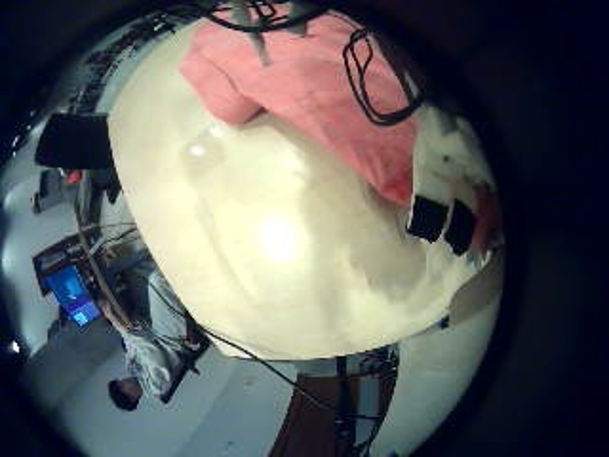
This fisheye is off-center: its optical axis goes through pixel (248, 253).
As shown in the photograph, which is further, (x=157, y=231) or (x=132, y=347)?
(x=132, y=347)

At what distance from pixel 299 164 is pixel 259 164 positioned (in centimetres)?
3.8

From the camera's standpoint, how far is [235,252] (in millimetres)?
175

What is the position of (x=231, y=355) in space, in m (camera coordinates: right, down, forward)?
(-0.043, 0.248, 0.299)

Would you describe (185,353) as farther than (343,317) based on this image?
Yes

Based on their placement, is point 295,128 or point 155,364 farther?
point 155,364

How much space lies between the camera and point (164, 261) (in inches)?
9.92

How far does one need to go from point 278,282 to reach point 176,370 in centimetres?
116.6

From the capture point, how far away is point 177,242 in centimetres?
21.3

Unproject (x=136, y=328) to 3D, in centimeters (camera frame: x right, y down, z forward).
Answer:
(-73.8, 49.2, 70.3)

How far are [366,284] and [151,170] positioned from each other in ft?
1.090

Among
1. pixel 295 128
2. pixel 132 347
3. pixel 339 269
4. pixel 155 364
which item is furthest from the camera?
pixel 132 347

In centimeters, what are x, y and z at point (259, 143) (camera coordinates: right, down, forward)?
(1.0, -10.4, 11.4)

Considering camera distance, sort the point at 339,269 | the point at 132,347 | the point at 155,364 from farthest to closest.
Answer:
1. the point at 132,347
2. the point at 155,364
3. the point at 339,269

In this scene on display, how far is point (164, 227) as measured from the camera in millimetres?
213

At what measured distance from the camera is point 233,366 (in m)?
1.550

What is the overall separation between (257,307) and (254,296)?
0.069ft

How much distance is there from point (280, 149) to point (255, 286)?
0.517 feet

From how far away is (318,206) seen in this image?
118 millimetres

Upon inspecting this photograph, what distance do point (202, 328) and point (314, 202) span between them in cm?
32.3

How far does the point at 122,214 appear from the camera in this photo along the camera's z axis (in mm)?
1408

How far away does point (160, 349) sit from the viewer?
70.8cm

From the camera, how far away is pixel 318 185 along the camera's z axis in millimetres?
111
